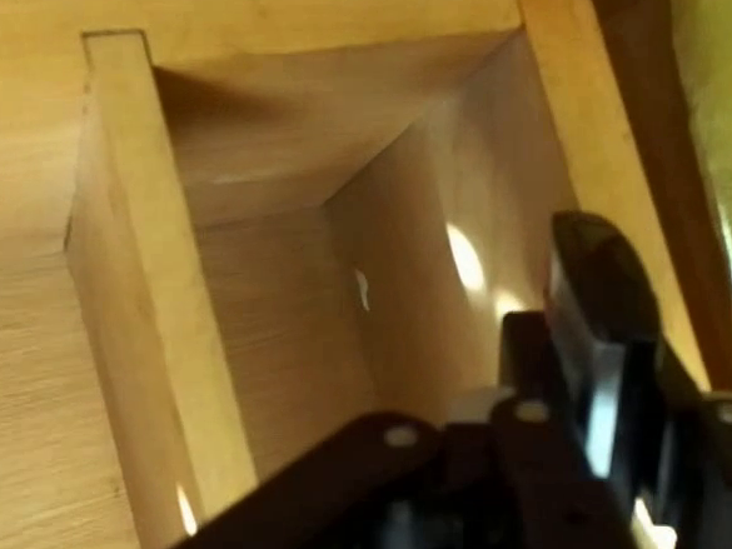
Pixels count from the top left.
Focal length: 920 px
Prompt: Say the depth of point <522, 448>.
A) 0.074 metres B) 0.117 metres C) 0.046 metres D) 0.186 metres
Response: B

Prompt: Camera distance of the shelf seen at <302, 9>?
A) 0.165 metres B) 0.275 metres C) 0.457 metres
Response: A

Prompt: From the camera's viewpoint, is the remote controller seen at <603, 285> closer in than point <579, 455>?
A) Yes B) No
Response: B

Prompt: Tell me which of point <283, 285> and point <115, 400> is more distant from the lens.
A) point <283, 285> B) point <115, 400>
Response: A

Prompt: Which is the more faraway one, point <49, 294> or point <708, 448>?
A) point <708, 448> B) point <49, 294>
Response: B

